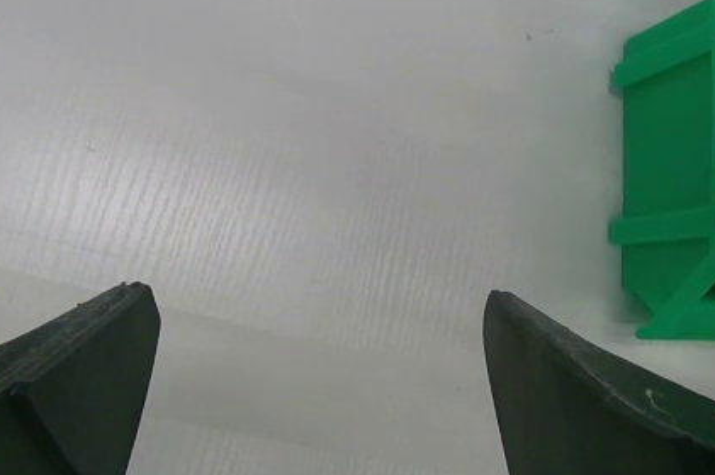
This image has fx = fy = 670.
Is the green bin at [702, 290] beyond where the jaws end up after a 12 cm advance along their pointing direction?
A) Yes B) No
B) No
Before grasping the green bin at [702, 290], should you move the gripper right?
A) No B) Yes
B) Yes
